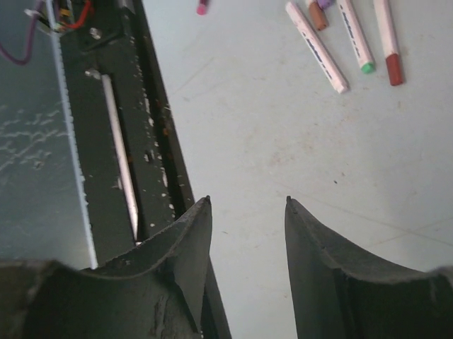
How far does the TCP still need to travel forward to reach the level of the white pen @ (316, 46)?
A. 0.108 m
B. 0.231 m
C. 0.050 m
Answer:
B. 0.231 m
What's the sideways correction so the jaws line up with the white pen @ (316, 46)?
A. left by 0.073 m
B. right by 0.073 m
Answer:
B. right by 0.073 m
